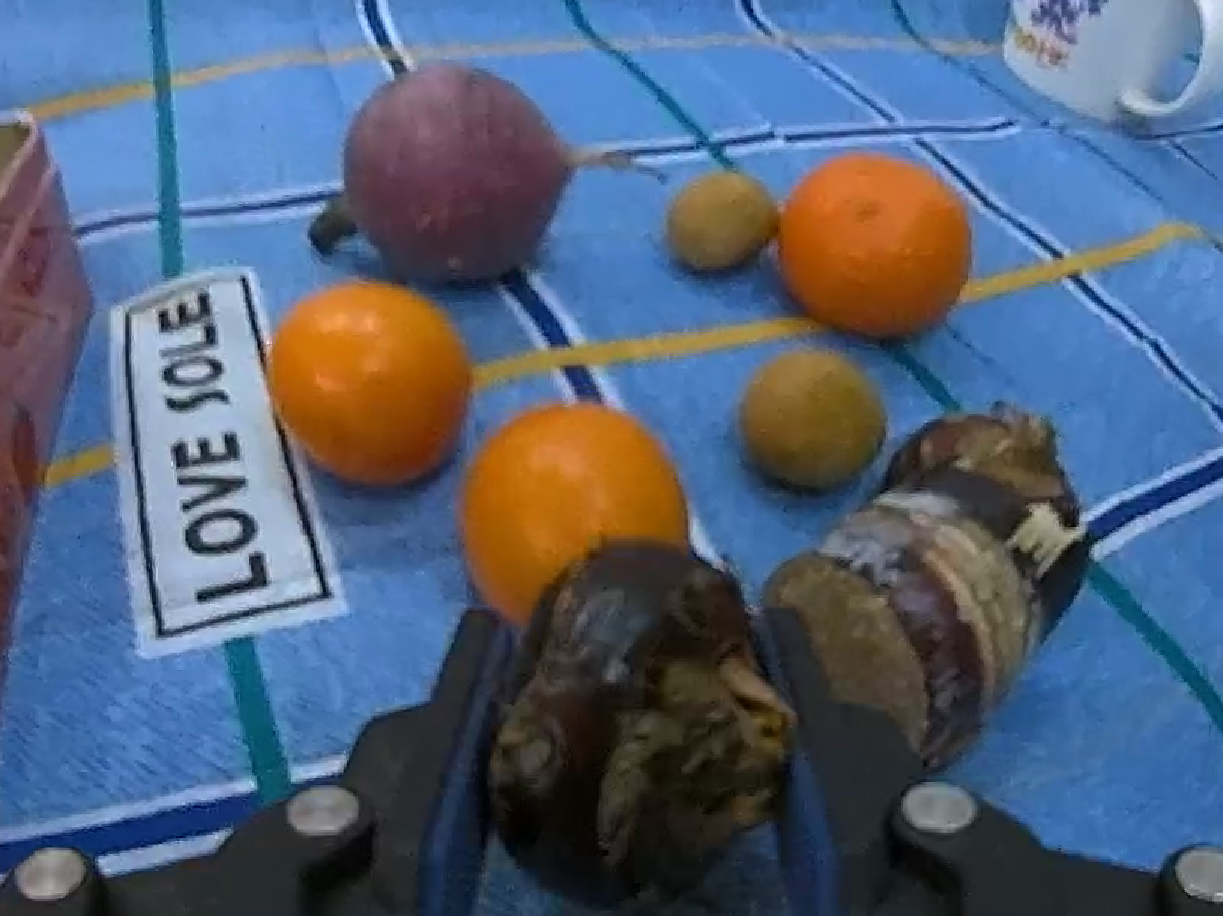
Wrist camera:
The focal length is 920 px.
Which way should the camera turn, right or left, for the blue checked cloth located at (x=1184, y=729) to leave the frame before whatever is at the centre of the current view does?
left
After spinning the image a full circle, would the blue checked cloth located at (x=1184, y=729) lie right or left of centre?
right
